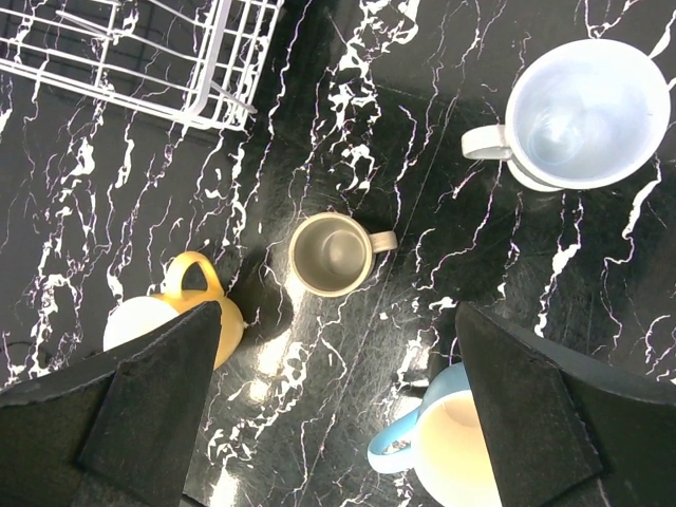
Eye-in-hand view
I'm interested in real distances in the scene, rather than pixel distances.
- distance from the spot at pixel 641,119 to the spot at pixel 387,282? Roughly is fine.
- 0.21 m
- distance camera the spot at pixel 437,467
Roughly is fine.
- 0.26 m
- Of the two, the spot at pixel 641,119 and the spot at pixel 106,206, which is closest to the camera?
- the spot at pixel 641,119
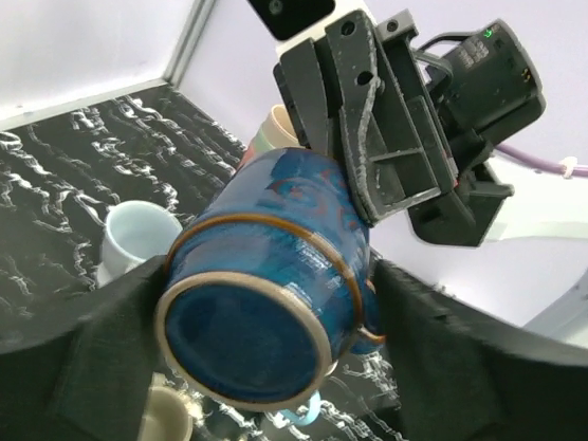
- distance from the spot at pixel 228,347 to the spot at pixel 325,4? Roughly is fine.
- 0.20 m
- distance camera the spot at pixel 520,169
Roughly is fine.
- 0.34 m
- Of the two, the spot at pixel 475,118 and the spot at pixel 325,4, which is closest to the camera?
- the spot at pixel 325,4
